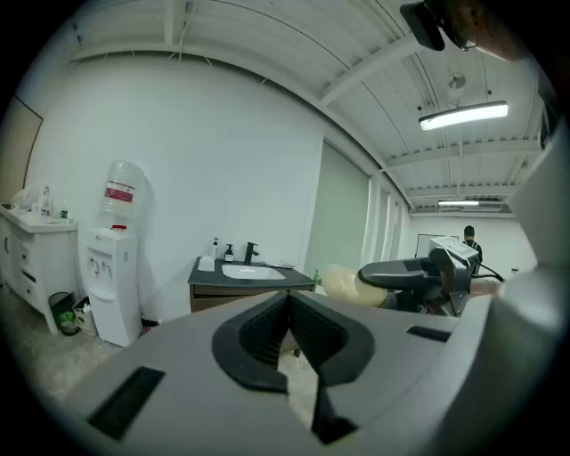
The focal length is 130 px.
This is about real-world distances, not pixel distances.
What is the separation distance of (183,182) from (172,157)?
0.783ft

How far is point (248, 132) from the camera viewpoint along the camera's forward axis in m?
1.094

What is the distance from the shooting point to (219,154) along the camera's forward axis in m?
0.989

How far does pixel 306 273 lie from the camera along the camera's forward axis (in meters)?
1.664

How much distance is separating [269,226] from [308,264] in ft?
2.605

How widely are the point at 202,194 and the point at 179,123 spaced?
0.692 meters

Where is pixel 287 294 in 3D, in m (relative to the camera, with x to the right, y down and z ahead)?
(0.001, 0.055, 0.102)

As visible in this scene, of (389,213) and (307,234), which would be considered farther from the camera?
(389,213)

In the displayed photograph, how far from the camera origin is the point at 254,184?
115.4 cm

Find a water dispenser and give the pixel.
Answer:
(112, 268)

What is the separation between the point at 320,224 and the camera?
1.764 meters

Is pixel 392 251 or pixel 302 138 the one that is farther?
pixel 392 251

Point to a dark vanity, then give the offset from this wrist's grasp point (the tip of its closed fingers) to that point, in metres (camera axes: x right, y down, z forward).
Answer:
(245, 283), offset (-0.231, 0.257, 0.569)

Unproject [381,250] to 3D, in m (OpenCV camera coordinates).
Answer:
(2.304, 0.587, 2.837)

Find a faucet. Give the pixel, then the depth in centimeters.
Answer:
(251, 253), 107.9 centimeters

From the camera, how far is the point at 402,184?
293.4 cm

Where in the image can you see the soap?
(343, 281)

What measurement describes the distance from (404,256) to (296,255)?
15.072 ft

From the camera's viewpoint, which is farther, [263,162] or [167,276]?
[263,162]

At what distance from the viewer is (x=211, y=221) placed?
0.988 meters

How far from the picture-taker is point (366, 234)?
7.972 feet
